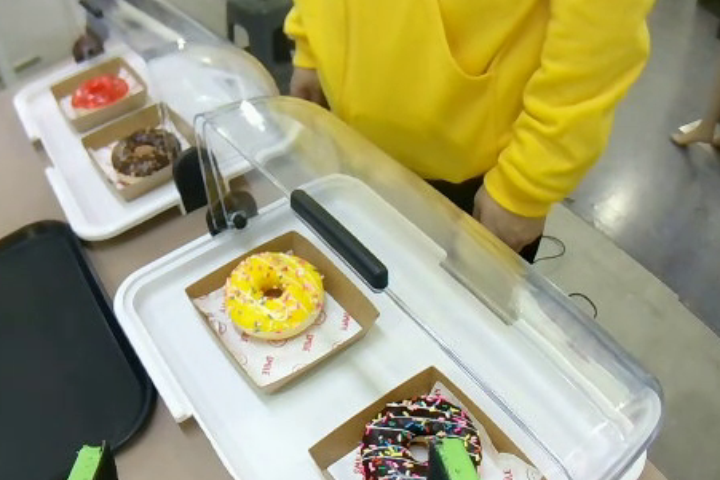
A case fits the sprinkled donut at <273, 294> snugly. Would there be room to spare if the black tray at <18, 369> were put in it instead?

No.

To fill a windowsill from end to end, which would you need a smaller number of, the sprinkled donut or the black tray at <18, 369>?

The black tray.

